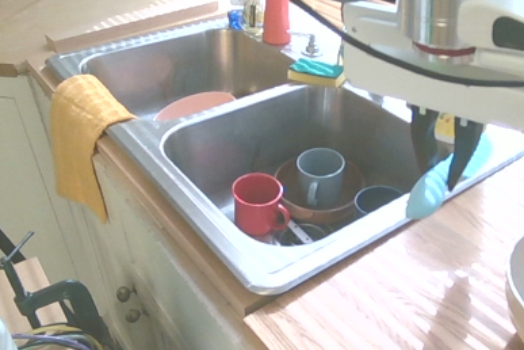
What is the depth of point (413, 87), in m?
0.462
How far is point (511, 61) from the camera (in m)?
0.388
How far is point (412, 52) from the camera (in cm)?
44.4
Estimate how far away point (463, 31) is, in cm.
37.5
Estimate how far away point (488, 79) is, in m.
0.412
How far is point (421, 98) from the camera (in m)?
0.465
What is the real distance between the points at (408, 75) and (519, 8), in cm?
11.8
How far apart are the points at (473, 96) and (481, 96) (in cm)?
0.7
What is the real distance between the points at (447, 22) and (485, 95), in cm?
7.7
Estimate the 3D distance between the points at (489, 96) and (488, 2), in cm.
8.6
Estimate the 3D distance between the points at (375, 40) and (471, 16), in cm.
10.8
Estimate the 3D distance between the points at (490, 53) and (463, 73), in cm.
3.9
